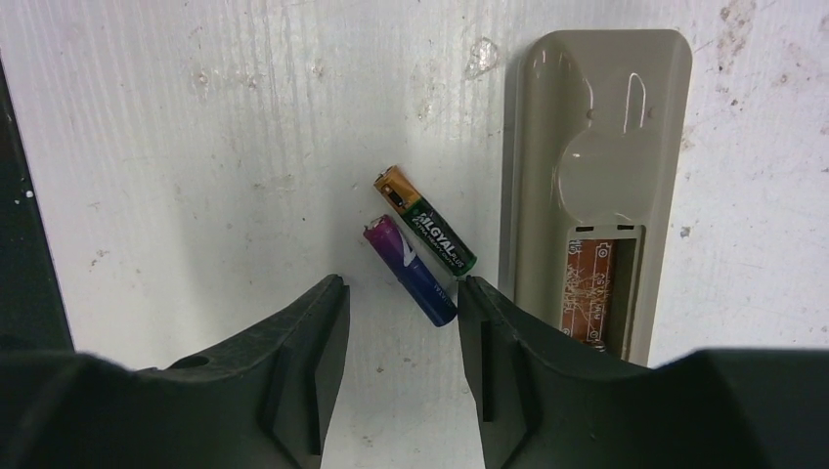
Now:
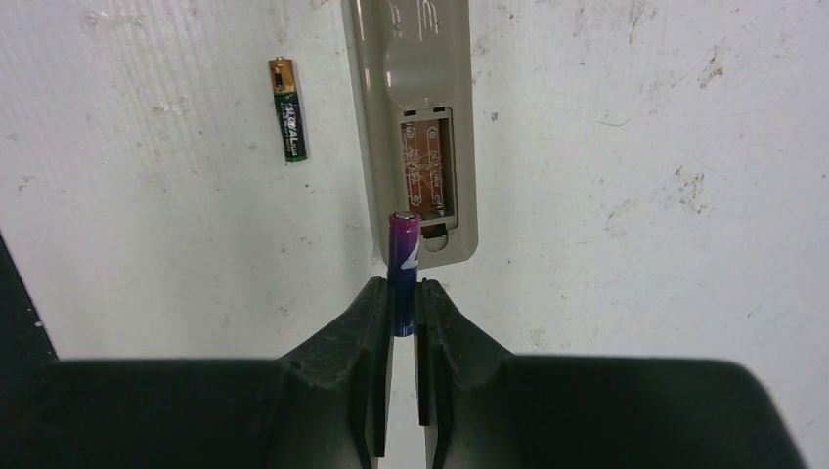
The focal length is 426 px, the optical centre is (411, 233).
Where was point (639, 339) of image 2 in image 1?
out of view
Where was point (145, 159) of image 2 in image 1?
[233, 244]
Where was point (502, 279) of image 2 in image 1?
hidden
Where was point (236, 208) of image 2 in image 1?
hidden
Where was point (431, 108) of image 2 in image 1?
[615, 225]
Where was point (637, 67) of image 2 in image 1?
out of view
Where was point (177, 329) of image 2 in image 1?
hidden
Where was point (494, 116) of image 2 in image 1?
[684, 231]
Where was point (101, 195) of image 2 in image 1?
[177, 280]
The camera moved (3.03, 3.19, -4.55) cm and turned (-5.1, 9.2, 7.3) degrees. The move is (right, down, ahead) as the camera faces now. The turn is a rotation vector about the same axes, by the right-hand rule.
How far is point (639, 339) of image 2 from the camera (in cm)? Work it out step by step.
Match in image 1: out of view, so can't triangulate
Depth by eye ≈ 28.9 cm
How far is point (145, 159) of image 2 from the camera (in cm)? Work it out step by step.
Match in image 1: (233, 244)
Lens distortion: small
With the camera's turn undone = (233, 244) rotated by (5.1, -9.2, -7.3) degrees = (147, 234)
Disparity in y = 234 - 159 = 75 px
Pixels from centre = 234 - 233 = 1 px
Depth = (focal length × move down - pixels from centre × move ahead) / disparity = (426 × 3.19 - 1 × (-4.55)) / 75 = (1358.94 - (-4.55)) / 75 = 1363.49 / 75 = 18.2 cm
